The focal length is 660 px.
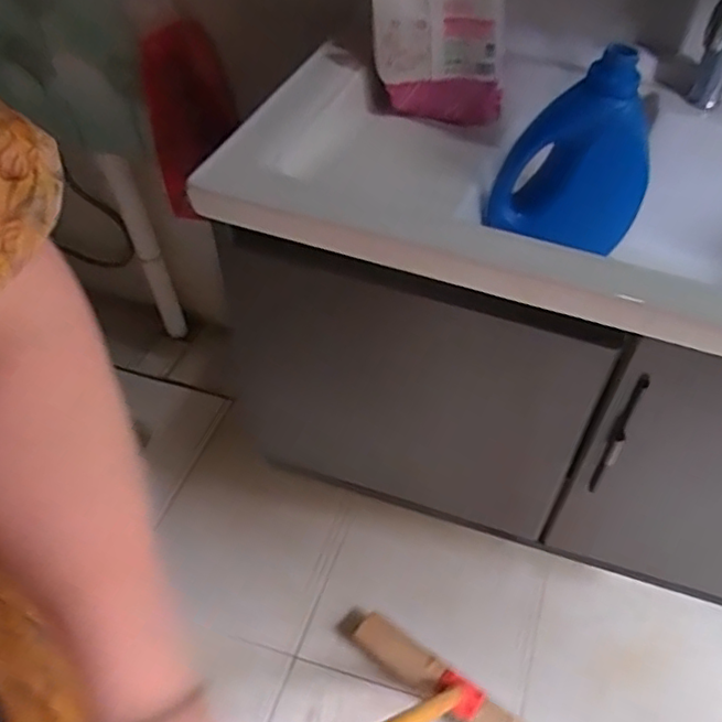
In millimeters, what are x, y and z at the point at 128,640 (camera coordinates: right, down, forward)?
(-109, 134, 324)

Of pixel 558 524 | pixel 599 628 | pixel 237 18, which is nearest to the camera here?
pixel 558 524

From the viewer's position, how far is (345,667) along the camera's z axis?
112.8 centimetres

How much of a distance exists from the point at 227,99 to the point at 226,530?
0.790 m

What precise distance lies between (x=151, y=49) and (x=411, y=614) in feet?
3.359

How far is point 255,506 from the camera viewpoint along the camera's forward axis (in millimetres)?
1365

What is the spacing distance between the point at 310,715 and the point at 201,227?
2.920 feet

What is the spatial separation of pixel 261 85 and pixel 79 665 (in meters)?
0.922

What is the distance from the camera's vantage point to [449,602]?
118.4 cm

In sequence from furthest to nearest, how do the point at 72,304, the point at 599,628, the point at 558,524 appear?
the point at 599,628, the point at 558,524, the point at 72,304

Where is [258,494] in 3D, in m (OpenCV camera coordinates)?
(-0.204, 0.278, 1.382)

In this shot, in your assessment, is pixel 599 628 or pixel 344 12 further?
pixel 599 628

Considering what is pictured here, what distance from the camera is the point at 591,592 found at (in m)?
1.150

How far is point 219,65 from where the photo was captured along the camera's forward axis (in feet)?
3.485

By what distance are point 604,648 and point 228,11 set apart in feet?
3.878

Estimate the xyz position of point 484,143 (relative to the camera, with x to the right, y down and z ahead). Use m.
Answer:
(0.170, -0.291, 0.884)

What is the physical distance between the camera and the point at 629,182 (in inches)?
28.62

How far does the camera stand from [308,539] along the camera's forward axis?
130.2cm

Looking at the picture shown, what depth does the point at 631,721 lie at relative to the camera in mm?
1025

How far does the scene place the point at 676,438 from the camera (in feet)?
2.345

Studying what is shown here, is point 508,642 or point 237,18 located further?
point 508,642

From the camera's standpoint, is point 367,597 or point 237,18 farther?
point 367,597

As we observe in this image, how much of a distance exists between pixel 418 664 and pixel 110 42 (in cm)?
108.3
